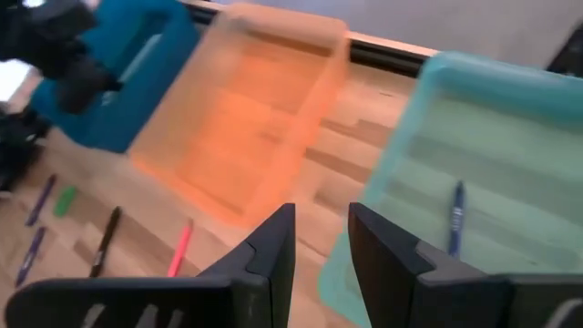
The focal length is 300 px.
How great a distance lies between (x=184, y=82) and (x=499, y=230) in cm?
39.5

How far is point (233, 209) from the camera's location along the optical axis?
0.369 m

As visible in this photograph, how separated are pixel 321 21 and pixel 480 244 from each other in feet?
0.952

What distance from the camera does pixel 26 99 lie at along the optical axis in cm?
59.1

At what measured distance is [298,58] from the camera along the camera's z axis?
41.7cm

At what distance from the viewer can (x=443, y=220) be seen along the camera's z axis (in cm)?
29.1

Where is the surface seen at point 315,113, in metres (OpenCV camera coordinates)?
(0.021, -0.059, 0.340)

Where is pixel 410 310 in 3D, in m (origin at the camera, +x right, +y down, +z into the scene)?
(0.024, 0.031, 0.062)

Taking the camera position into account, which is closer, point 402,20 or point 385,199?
point 385,199

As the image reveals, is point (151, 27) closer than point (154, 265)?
No

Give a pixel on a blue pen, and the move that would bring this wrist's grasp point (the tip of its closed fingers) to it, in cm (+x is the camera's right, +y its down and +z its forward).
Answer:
(455,219), offset (14.2, 3.4, 17.4)

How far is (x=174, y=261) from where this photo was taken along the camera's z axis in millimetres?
367

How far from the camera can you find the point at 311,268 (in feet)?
1.038

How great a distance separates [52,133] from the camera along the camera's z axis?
53.9 cm

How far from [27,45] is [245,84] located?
0.268m

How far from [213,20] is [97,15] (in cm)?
21.7

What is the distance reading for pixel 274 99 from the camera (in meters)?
0.406

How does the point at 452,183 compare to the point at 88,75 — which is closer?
the point at 452,183
